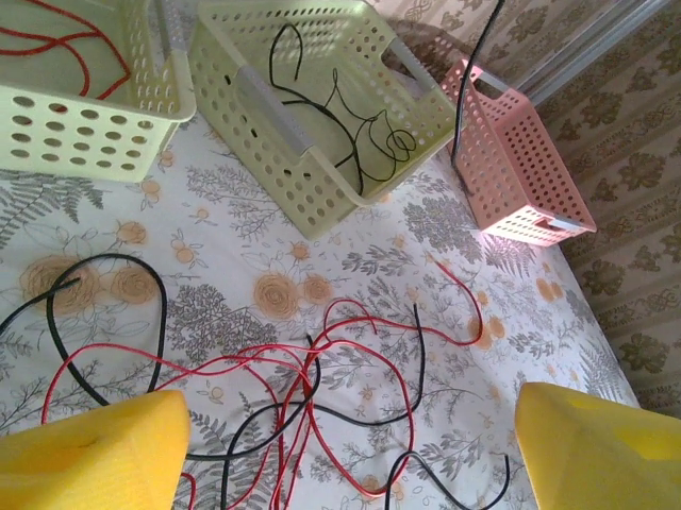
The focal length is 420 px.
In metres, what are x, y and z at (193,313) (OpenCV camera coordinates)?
(-0.106, 0.041, 0.289)

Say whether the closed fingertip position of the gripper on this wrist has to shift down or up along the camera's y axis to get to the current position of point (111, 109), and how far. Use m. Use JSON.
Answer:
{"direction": "up", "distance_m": 0.116}

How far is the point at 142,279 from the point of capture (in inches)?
10.98

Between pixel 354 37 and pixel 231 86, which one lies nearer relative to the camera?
pixel 231 86

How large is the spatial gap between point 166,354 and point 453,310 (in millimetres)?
314

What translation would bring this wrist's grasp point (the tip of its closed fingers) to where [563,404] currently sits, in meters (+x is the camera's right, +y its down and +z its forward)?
(0.040, -0.006, -0.015)

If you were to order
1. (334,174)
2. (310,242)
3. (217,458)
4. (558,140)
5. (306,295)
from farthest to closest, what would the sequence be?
(558,140) > (310,242) > (306,295) > (334,174) > (217,458)

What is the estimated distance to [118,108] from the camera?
0.758 feet

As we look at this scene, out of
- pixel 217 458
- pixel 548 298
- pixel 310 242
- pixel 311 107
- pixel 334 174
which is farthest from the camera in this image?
pixel 548 298

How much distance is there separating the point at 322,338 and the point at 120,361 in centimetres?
15.1

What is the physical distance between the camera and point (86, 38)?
13.24 inches

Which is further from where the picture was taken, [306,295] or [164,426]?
[306,295]

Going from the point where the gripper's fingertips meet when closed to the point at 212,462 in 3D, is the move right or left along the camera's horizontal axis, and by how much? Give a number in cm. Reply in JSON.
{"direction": "left", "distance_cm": 8.3}

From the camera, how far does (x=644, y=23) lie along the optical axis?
2.350 ft

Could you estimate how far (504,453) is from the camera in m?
0.41

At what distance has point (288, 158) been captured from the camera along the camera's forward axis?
1.131ft

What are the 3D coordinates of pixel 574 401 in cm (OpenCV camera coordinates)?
(4.5, 2.8, 8.0)

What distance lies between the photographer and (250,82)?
0.31 meters

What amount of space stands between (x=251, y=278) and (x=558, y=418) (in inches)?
10.98

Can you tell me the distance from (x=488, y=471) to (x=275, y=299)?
259 millimetres

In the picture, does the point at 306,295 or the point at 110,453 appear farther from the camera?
the point at 306,295

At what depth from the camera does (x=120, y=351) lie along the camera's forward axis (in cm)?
25.1

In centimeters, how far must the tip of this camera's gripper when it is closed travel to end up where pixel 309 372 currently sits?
23.7

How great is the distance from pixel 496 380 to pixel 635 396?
1.396 ft

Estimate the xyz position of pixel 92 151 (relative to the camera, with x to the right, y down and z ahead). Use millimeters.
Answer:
(-160, -66, 261)

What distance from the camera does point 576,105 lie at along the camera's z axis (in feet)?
2.62

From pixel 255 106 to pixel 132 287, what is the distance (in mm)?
161
